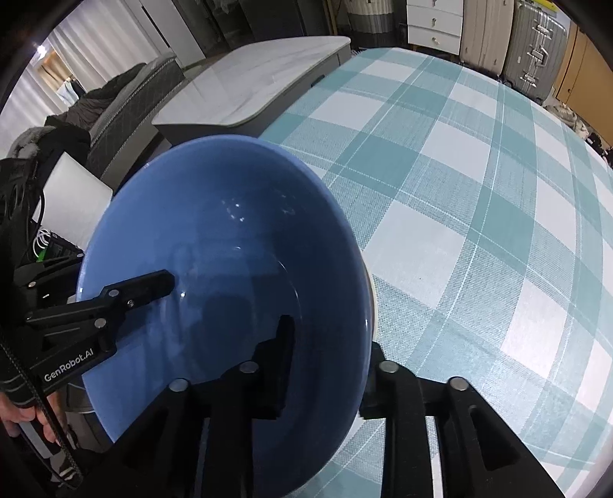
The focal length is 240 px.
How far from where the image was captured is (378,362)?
83 millimetres

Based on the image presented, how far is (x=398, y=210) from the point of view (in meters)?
0.20

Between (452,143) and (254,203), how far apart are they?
241mm

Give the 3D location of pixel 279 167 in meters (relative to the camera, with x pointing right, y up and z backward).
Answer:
(-0.016, 0.043, -0.097)

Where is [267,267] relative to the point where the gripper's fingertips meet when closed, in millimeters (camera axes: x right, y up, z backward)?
(-31, 36, -12)

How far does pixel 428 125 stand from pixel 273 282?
26.3cm

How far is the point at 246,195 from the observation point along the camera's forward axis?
124mm

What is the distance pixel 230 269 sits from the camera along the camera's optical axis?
14.9 cm

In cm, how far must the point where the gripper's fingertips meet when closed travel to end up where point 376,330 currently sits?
6.8

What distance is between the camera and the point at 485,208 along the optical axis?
0.613 feet

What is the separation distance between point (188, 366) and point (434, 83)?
47.4 cm

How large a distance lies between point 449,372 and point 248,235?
183 millimetres

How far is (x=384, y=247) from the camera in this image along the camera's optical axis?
19.7 centimetres

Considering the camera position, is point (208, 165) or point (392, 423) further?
point (208, 165)

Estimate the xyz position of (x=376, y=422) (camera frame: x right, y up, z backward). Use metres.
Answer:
(0.047, -0.125, -0.154)

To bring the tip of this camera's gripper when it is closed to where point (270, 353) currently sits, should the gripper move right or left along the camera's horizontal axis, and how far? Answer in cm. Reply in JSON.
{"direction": "left", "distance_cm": 2.0}

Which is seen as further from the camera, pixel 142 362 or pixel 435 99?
pixel 435 99

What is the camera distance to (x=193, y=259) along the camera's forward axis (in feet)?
0.49

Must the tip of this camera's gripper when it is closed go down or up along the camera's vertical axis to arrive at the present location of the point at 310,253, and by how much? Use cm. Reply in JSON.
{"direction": "up", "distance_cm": 4.3}

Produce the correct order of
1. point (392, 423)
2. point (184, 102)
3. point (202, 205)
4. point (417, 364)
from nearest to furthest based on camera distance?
point (392, 423) → point (202, 205) → point (417, 364) → point (184, 102)

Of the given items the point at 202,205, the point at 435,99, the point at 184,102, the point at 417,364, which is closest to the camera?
the point at 202,205

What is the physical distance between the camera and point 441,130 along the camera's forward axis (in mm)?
225

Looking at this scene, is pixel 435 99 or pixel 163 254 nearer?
pixel 163 254

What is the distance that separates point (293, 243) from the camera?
0.12 metres

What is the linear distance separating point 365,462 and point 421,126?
0.36m

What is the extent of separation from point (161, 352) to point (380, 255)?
0.19 metres

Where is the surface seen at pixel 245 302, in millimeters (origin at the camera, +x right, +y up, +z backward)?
(-45, -23, -145)
